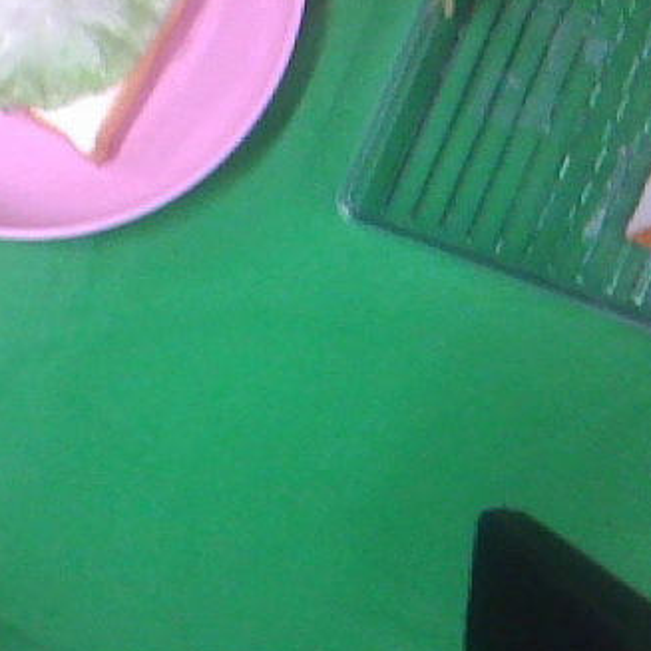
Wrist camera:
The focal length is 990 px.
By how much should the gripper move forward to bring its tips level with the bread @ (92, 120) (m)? About 0.283 m along the axis.
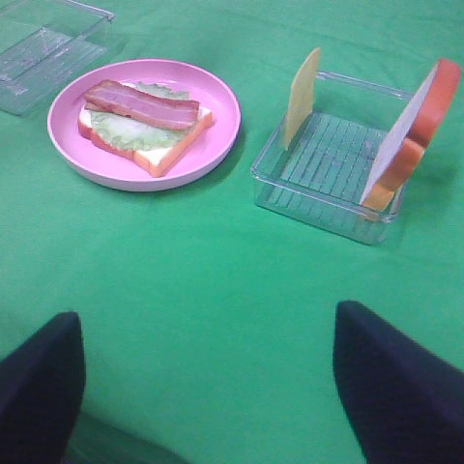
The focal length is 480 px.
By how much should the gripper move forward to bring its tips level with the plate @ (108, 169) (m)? About 0.381 m along the axis.
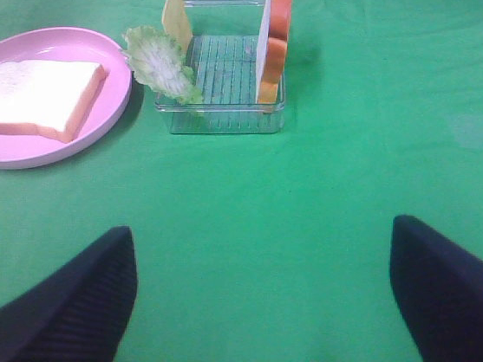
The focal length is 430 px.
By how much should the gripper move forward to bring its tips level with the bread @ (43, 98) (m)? About 0.355 m along the axis.
